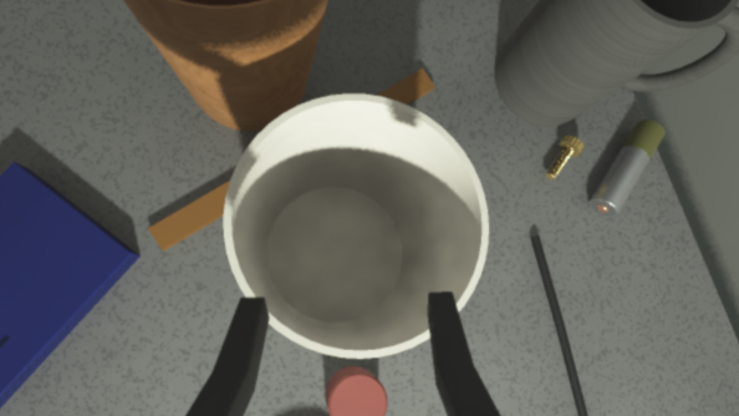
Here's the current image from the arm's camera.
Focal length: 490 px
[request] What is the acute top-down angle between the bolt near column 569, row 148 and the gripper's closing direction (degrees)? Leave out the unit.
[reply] 51
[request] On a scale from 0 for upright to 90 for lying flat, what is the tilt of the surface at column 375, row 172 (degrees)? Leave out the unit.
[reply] 5
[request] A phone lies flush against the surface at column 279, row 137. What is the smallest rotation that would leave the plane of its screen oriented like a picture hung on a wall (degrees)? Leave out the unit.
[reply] 0
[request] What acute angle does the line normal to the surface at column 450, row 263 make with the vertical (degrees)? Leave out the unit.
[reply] 89
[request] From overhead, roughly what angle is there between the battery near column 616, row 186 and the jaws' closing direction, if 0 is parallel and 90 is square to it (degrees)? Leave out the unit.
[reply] 54
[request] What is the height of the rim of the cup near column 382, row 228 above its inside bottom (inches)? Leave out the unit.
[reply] 4
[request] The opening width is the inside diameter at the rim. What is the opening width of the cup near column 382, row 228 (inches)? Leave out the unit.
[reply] 3
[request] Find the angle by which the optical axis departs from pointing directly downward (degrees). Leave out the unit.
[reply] 14
